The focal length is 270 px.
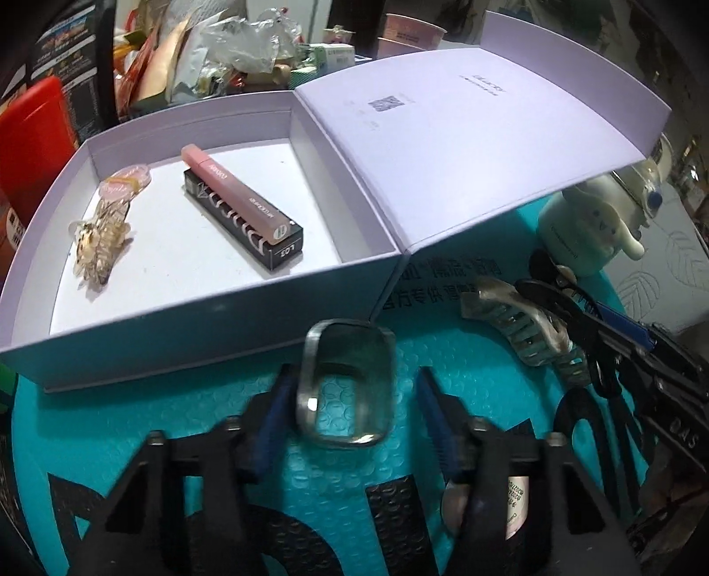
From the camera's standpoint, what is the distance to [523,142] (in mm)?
109

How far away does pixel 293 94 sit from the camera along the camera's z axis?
0.197 m

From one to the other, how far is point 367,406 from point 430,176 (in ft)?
0.364

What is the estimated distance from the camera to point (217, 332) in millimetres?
98

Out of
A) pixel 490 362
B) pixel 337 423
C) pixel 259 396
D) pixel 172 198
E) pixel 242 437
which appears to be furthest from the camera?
pixel 172 198

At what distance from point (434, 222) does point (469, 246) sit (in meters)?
0.120

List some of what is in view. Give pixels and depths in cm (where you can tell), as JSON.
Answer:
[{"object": "pale hair clip", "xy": [100, 237]}, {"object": "lipstick box", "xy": [248, 213], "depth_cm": 13.9}, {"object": "clear rectangular clip", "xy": [346, 386]}, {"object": "lavender box", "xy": [186, 319], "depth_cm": 8.3}]

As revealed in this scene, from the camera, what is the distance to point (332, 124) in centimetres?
14.8

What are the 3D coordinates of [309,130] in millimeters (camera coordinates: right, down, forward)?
(-33, -128, 175)

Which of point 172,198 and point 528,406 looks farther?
point 172,198

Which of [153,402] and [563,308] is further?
[563,308]

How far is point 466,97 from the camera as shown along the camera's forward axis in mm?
133

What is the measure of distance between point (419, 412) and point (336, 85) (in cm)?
24.5

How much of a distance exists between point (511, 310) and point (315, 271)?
11.7 cm

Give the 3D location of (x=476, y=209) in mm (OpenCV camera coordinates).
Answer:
(51, -37, 100)

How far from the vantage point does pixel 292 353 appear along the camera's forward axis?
0.132 m

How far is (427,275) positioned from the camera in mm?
177

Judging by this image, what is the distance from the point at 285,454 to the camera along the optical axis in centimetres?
10.6
